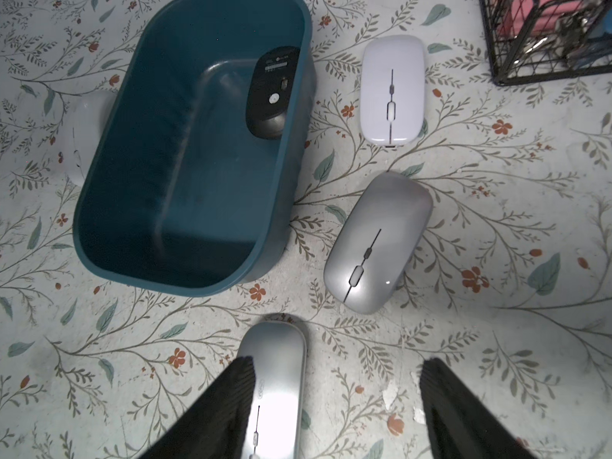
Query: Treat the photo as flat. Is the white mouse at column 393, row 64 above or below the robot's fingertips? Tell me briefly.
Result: In the photo, the white mouse at column 393, row 64 is above the robot's fingertips.
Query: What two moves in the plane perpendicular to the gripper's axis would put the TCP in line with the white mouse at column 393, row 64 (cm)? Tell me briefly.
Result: Move the gripper 4.4 cm right and 10.5 cm up.
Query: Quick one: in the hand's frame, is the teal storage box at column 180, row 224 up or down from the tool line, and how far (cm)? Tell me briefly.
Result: Move 2.5 cm down.
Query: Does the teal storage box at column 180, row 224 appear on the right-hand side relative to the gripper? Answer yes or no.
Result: No.
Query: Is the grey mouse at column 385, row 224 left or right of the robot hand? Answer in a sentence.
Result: Compared with the jaws, the grey mouse at column 385, row 224 is off to the right.
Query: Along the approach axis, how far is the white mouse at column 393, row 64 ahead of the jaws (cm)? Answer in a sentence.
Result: The approach depth from the fingertips to the white mouse at column 393, row 64 is about 20.5 cm.
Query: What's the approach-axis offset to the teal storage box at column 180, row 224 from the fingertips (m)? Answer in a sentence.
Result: Projected onto the approach axis, the distance from the fingertips to the teal storage box at column 180, row 224 comes to 0.164 m.
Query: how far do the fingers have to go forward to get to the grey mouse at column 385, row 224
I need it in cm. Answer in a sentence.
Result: Projected onto the approach axis, the distance from the fingertips to the grey mouse at column 385, row 224 comes to 11.6 cm.
